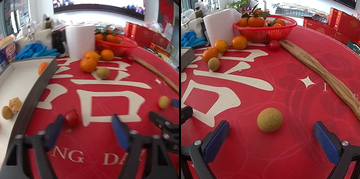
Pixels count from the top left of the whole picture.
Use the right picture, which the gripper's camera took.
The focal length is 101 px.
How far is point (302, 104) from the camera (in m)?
0.132
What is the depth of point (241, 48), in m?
0.204
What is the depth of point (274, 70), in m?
0.171
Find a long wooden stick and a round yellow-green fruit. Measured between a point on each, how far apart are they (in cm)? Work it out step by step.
Long wooden stick: at (335, 85), depth ≈ 14.2 cm
Round yellow-green fruit: at (269, 119), depth ≈ 9.7 cm
Gap in the image plane ≈ 11.5 cm
Depth gap = 14.2 - 9.7 = 4.5 cm
Distance = √(gap in the image plane² + depth gap²) = √(11.5² + 4.5²) = 12.3 cm
